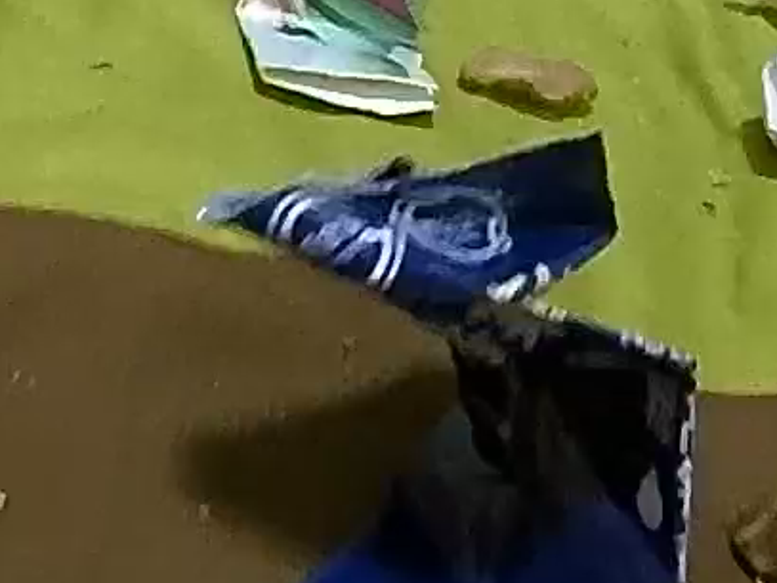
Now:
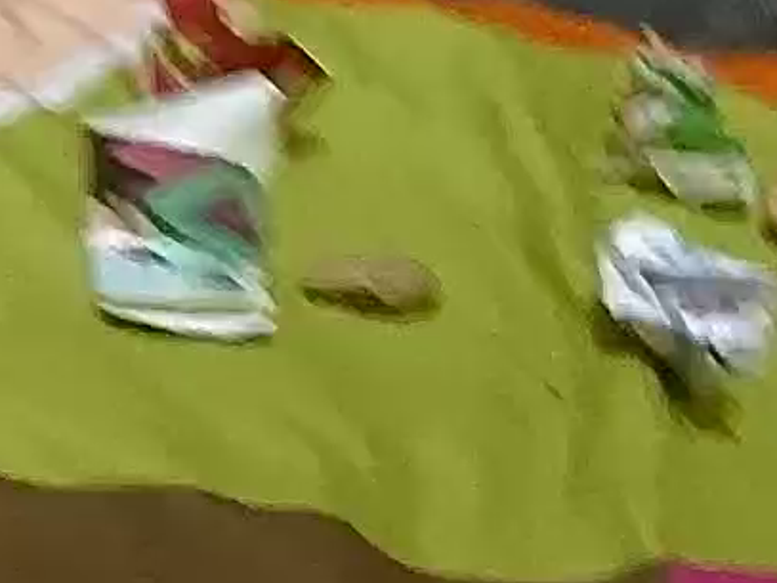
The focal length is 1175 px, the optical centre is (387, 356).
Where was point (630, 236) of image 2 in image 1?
out of view
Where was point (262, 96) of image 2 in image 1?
out of view
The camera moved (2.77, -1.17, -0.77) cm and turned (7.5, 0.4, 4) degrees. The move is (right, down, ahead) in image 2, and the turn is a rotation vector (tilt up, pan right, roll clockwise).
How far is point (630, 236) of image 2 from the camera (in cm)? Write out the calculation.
Match in image 1: out of view, so can't triangulate
Estimated depth ≈ 24.5 cm
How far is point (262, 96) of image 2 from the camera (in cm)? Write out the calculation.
Match in image 1: out of view, so can't triangulate
Estimated depth ≈ 23.9 cm
